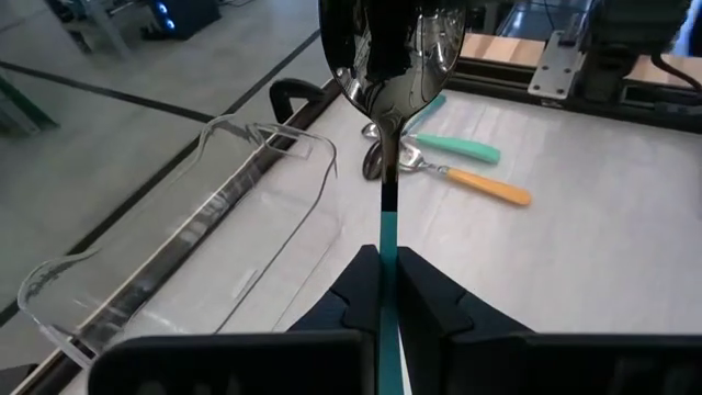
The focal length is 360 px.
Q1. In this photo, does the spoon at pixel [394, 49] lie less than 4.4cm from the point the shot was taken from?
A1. no

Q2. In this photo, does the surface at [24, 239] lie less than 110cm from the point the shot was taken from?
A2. no

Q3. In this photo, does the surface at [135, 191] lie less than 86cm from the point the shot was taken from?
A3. no

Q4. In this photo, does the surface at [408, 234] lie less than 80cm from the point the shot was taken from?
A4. yes

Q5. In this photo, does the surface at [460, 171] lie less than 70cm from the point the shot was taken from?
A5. yes

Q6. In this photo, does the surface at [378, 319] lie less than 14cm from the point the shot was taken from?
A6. yes

